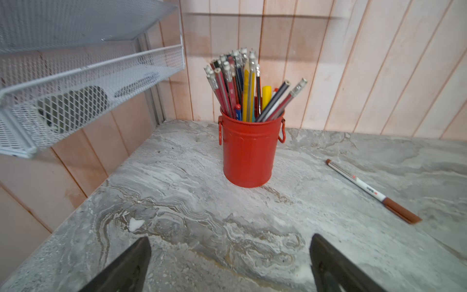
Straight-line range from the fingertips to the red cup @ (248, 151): 0.15 m.
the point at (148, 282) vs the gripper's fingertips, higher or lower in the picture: Lower.
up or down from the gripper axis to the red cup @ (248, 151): Down.
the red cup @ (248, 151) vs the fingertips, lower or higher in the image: Higher.
